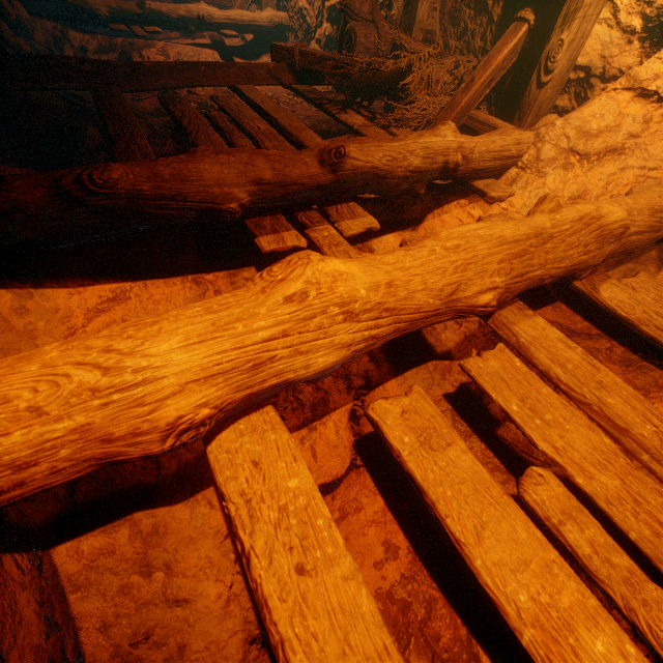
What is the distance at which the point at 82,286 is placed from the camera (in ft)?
5.35

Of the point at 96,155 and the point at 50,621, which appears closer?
the point at 50,621

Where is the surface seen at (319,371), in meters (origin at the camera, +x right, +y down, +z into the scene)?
(-0.04, 0.13, 1.10)

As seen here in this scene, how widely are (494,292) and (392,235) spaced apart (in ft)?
4.38

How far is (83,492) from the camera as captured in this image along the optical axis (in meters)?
1.34

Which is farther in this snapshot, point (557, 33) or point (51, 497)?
point (557, 33)

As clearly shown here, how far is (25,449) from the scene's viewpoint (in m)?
0.74

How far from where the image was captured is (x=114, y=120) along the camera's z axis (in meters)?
2.58

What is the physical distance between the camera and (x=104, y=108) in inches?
108

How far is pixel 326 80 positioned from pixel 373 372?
155 inches

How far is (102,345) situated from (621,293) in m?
2.38

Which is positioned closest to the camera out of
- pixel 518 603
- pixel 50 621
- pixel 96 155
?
pixel 518 603

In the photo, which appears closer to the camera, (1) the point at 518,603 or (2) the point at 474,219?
(1) the point at 518,603

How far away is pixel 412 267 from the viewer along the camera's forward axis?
123 centimetres

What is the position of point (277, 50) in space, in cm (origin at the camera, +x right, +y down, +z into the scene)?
(-60, -312, 368)

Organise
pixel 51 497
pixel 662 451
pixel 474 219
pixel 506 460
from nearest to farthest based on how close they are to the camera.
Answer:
pixel 662 451 < pixel 51 497 < pixel 506 460 < pixel 474 219

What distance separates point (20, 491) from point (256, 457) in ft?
1.79

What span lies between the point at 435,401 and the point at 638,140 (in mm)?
2649

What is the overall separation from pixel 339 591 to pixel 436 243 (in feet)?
3.80

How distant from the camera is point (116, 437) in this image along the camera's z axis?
810 mm

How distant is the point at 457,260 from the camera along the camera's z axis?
1294mm

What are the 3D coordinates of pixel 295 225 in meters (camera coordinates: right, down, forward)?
(-0.26, -0.78, 2.44)

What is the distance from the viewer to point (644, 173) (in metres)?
2.54
